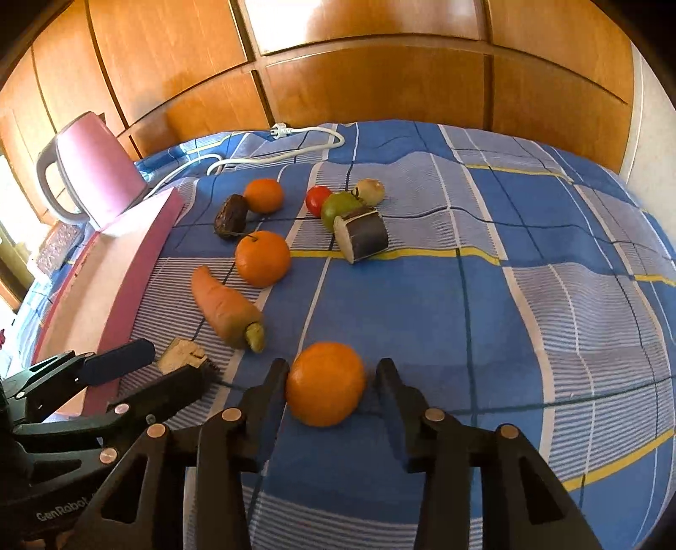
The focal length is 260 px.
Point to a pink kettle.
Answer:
(95, 169)

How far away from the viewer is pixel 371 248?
0.534ft

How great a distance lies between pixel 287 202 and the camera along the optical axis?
241 millimetres

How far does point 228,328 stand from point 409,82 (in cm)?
43.1

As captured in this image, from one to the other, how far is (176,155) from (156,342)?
47.5cm

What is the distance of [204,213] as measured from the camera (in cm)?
26.8

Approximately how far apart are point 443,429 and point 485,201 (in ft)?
0.691

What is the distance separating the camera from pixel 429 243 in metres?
0.173

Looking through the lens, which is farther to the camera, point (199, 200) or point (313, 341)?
point (199, 200)

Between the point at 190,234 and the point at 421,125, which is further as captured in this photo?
the point at 421,125

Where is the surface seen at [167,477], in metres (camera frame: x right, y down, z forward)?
(-0.046, 0.051, 0.048)

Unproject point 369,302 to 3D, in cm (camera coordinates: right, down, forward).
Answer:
(2.2, 0.4, 15.4)

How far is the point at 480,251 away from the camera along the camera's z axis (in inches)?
6.37

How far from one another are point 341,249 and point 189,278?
13.3 centimetres

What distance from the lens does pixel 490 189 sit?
207 millimetres

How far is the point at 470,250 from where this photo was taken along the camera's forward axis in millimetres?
163

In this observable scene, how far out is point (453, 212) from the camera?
191 mm

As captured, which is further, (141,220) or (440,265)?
(141,220)
